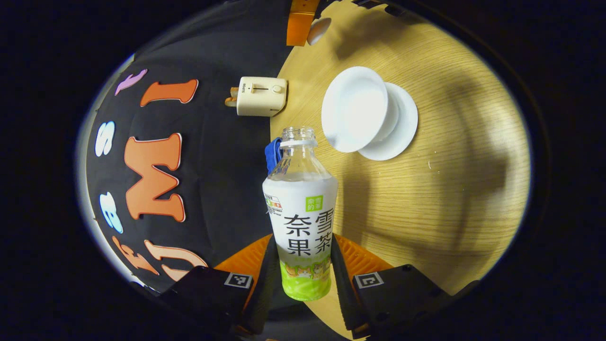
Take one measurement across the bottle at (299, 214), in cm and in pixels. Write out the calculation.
Actual size ≈ 4.9 cm
Opposite edges: (269, 214), (334, 214)
Apparent size = 334 − 269 = 65 px
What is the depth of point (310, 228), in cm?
10.3
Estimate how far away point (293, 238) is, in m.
0.105
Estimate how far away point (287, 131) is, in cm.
11.7
